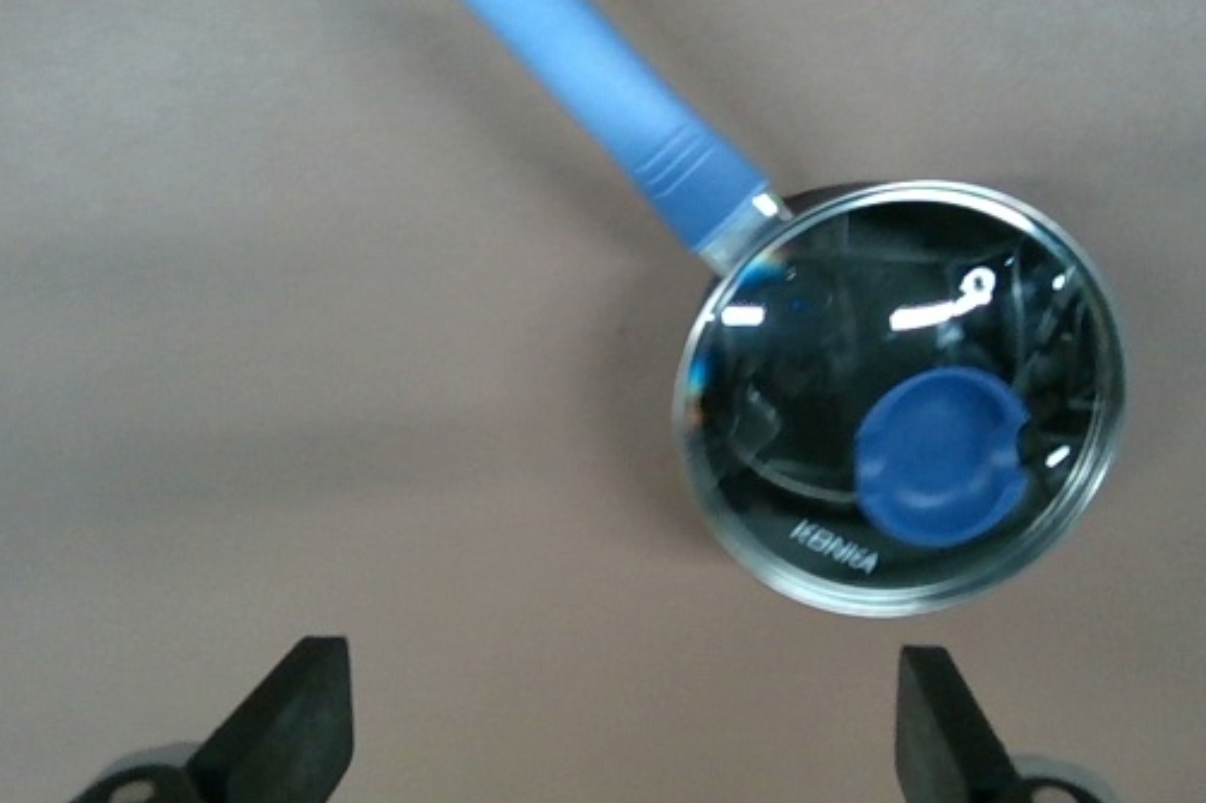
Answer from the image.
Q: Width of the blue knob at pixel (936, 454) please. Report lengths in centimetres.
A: around 5.4cm
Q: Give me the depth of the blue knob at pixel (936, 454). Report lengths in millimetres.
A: around 303mm
